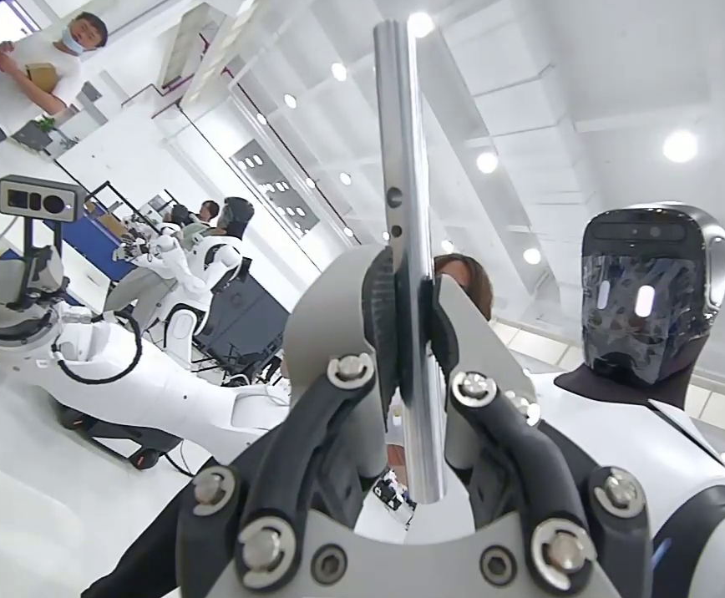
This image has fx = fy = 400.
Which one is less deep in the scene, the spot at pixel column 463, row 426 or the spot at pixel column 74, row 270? spot at pixel column 463, row 426
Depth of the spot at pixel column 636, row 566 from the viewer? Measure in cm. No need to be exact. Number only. 6
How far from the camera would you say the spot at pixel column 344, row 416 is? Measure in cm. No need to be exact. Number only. 8
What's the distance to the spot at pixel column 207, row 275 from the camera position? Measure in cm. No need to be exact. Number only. 236
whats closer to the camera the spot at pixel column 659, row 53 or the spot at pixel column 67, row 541 spot at pixel column 67, row 541
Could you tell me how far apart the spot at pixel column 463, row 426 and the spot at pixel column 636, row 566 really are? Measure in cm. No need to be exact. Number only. 4
